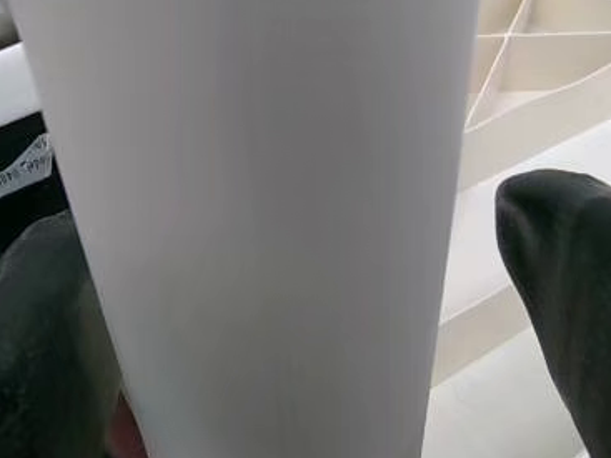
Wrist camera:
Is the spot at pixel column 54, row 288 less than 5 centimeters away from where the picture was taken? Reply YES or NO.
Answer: NO.
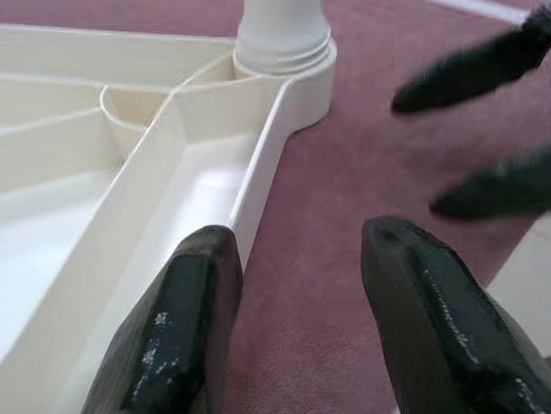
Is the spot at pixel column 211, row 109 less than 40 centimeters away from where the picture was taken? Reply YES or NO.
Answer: YES.
